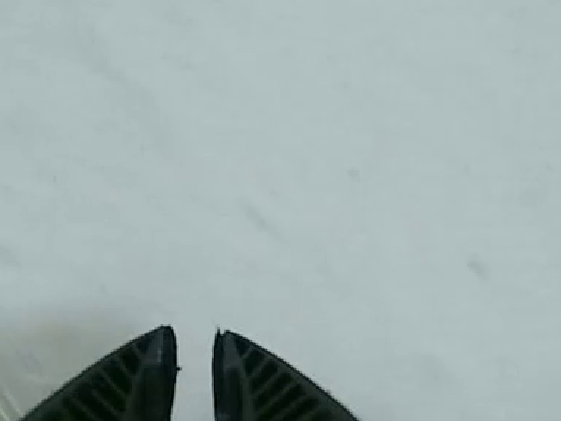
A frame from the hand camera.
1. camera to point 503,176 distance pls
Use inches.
6.7
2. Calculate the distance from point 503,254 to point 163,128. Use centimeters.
9.0
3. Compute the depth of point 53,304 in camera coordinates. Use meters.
0.146
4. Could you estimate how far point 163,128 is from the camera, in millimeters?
151
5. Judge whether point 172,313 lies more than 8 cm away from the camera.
Yep
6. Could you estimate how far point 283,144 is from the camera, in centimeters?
15.8
